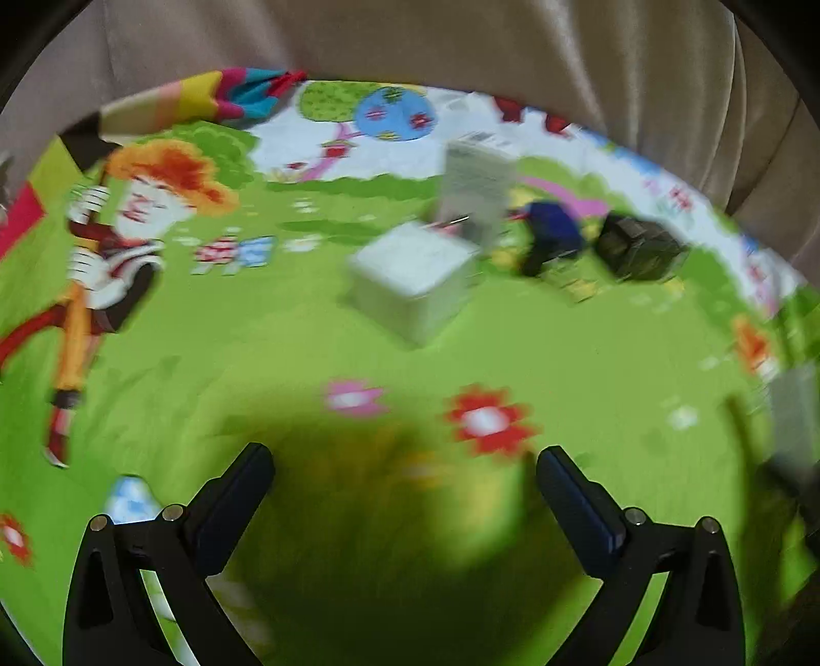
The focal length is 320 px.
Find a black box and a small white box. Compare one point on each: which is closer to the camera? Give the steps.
Black box: pixel (636, 248), depth ≈ 16.3 cm
Small white box: pixel (414, 276), depth ≈ 12.1 cm
Compare the depths: 12.1 < 16.3
Closer to the camera: small white box
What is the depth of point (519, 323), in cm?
15.7
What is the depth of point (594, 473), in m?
0.112
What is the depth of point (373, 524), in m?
0.100
